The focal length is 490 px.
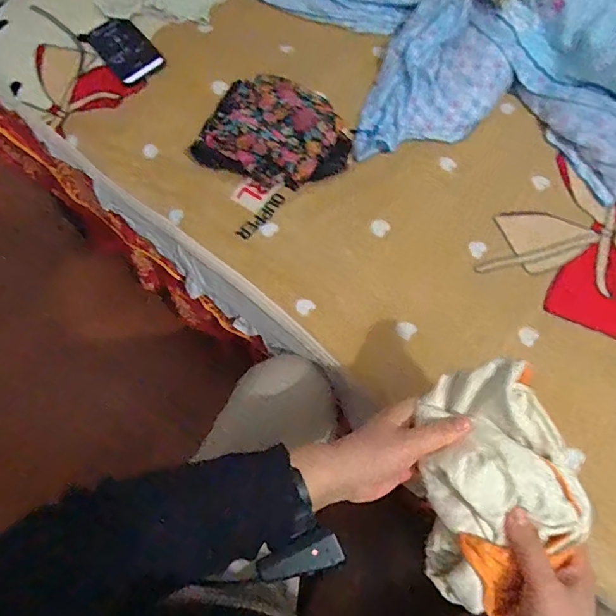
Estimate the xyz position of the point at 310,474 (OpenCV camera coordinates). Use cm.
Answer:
(0.2, 13.1, 38.1)

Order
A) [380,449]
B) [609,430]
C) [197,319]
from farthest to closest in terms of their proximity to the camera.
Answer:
1. [197,319]
2. [609,430]
3. [380,449]

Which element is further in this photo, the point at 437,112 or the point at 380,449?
the point at 437,112

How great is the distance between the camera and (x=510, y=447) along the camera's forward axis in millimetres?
379

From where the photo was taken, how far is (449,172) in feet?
2.090

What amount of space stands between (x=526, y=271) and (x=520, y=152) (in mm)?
182

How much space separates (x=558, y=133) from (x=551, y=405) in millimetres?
379

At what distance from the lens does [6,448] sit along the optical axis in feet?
2.484

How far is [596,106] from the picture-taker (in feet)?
2.014

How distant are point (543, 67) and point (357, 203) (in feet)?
1.045

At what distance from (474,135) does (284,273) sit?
1.080 ft

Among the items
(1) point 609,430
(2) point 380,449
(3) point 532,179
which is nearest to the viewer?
(2) point 380,449

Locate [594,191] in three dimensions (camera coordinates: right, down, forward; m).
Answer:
(0.370, -0.151, 0.627)

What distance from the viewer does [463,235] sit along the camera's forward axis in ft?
1.972

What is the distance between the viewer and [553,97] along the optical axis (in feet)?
2.155

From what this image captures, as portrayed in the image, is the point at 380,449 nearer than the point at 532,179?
Yes

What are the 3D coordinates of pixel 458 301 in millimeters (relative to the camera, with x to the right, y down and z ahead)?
(175, -7, 564)

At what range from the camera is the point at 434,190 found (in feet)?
2.047

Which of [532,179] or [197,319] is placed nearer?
[532,179]

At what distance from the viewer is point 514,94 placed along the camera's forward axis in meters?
0.694

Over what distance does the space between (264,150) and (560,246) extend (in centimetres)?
38.2

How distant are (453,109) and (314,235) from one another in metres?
0.259

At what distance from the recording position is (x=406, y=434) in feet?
1.304
